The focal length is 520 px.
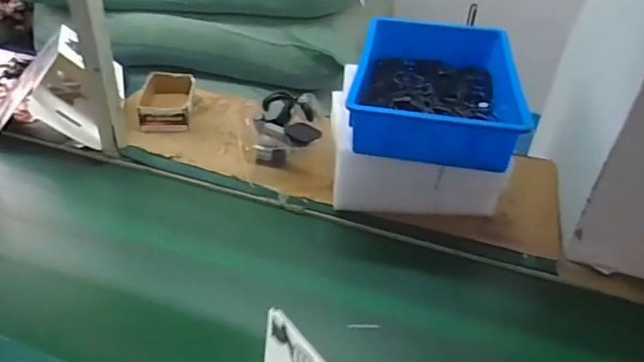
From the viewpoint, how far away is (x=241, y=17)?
1.949 meters

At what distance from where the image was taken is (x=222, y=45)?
6.017 ft

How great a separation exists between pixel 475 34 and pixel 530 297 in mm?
552

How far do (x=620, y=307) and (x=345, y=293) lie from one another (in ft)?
1.406

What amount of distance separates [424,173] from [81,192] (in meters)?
0.725

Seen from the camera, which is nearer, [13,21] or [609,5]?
[609,5]

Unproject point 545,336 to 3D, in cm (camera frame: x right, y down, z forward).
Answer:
(31.2, 21.7, 72.6)

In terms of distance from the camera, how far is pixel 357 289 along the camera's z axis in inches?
34.76

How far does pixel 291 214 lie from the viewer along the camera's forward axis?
933 mm

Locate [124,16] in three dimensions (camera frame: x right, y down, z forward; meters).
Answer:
(-0.739, -0.616, 1.935)

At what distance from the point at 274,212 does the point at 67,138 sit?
1.456 ft

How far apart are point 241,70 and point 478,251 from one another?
3.958 ft

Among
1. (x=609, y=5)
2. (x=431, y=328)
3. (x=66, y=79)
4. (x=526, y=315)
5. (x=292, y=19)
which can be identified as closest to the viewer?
(x=526, y=315)

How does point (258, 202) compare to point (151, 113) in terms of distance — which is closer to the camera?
point (258, 202)

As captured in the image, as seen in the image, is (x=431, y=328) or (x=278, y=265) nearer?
(x=431, y=328)

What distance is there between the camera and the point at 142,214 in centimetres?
106.8

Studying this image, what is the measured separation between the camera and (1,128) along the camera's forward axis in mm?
1070

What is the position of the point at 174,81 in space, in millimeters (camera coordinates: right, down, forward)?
(-345, -233, 1209)

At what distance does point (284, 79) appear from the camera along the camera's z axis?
1800 mm

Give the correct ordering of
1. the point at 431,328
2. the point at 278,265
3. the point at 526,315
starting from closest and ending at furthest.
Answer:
1. the point at 526,315
2. the point at 431,328
3. the point at 278,265

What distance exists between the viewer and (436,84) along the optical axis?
1.026 metres

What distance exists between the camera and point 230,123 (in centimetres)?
117.2

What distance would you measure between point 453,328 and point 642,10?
60.1cm
